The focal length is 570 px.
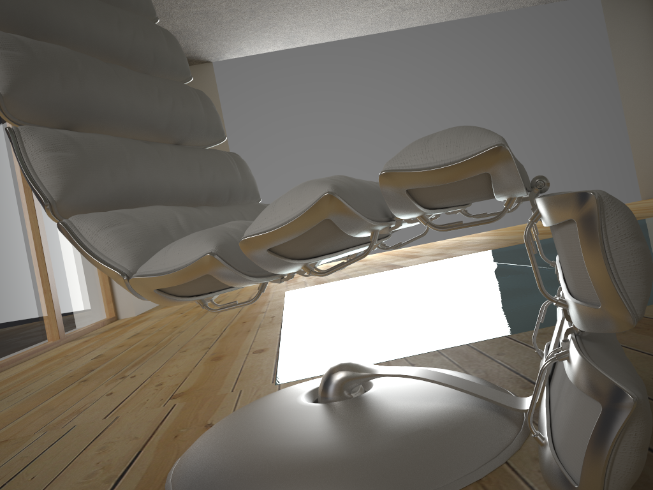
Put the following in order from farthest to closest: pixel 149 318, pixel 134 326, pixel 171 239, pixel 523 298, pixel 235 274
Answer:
pixel 149 318 > pixel 134 326 > pixel 523 298 > pixel 171 239 > pixel 235 274

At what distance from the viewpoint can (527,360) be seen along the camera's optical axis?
1.07m

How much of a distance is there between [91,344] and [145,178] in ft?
7.41

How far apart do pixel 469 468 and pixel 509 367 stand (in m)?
0.43

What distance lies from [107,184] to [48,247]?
9.12 feet

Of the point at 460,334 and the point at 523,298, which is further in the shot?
the point at 523,298

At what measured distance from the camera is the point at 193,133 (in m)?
1.12

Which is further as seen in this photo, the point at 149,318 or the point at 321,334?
the point at 149,318

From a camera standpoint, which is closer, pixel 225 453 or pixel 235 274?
pixel 235 274

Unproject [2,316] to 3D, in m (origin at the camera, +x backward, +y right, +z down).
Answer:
(-2.59, -1.48, 0.41)

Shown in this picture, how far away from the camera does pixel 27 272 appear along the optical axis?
292 cm

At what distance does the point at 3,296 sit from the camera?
2635 mm

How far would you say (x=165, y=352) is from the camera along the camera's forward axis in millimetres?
2071

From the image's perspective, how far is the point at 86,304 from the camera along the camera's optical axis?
3623mm

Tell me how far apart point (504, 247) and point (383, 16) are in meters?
3.29

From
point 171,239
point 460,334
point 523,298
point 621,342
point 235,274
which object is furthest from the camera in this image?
point 523,298

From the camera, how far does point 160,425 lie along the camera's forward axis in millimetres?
1122

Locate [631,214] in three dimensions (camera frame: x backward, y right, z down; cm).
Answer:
(-50, 27, -1)

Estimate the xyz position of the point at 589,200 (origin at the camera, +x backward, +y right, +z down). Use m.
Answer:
(-0.48, 0.22, -0.02)

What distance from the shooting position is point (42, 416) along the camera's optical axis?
4.62 ft

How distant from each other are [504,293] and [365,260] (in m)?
3.54

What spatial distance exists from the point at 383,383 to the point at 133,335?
225 cm

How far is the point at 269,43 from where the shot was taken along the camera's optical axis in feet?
19.9
